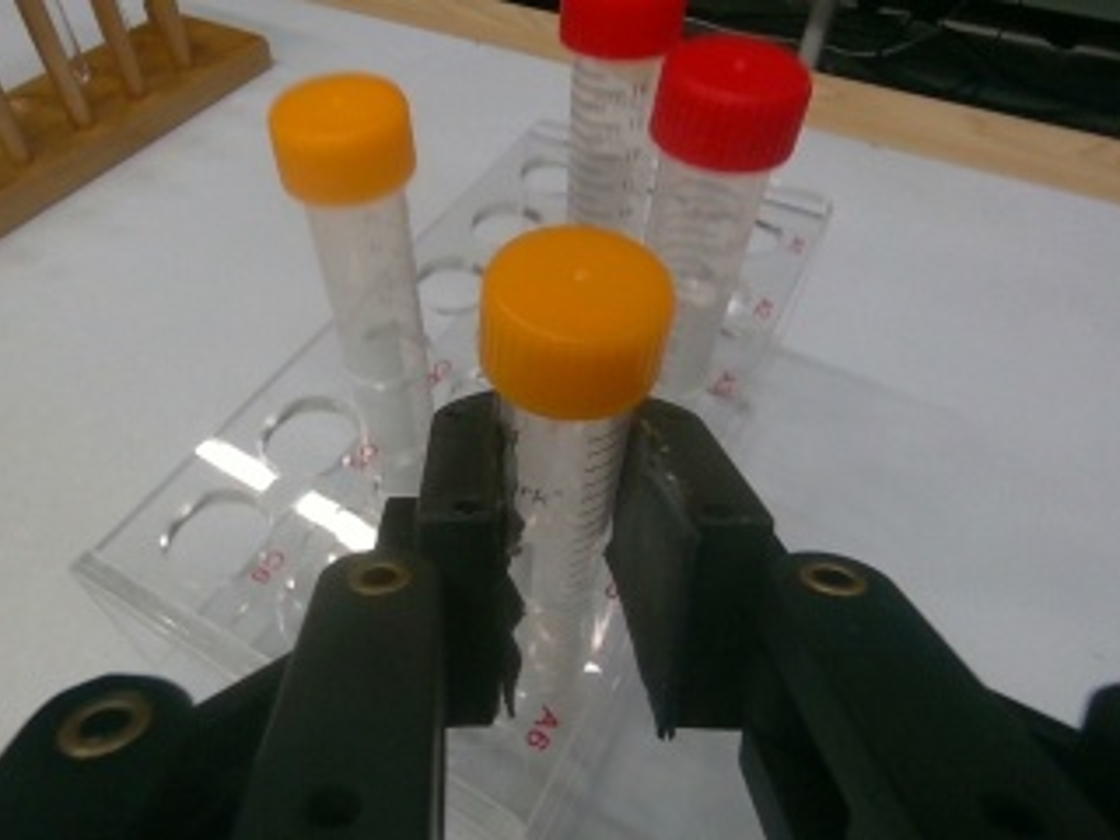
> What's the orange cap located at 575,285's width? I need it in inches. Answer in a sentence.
The orange cap located at 575,285 measures 0.6in across.
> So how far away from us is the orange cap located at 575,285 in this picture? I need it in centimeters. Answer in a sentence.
The estimated depth of the orange cap located at 575,285 from the camera is 6.6cm.
